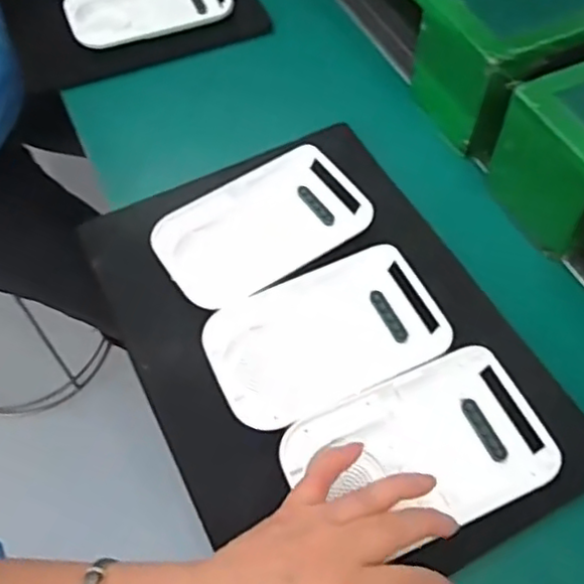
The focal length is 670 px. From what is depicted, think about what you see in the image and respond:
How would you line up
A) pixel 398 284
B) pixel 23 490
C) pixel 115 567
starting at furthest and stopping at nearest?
pixel 23 490 > pixel 398 284 > pixel 115 567

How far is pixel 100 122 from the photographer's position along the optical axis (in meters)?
0.59

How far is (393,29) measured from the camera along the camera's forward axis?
66.6cm

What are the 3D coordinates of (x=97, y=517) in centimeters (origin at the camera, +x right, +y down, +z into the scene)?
(-36.1, 41.6, 125.4)

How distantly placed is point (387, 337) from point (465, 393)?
0.210 feet

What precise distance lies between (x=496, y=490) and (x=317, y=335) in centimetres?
15.0

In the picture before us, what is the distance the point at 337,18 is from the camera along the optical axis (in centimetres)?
65.9

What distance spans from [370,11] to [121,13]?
0.835 feet

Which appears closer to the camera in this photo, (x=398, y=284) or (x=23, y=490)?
(x=398, y=284)

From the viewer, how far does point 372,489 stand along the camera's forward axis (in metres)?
0.38

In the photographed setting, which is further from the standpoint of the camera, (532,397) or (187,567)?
(532,397)

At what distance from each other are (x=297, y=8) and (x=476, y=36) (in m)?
0.24

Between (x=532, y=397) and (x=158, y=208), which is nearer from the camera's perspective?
(x=532, y=397)

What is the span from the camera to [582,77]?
0.50 m

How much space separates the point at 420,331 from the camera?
468mm

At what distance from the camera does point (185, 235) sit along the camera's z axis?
0.50 meters

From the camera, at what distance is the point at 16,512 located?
3.970 ft

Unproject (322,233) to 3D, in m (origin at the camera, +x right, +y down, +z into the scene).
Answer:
(0.024, -0.045, 0.514)

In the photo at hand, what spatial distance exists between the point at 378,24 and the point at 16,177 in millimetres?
468

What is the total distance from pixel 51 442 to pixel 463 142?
3.178 ft

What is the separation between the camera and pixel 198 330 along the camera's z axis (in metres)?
0.46

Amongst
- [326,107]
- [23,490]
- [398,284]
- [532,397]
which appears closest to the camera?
[532,397]

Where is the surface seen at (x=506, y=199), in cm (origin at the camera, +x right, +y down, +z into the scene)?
(17.0, -7.3, 53.0)
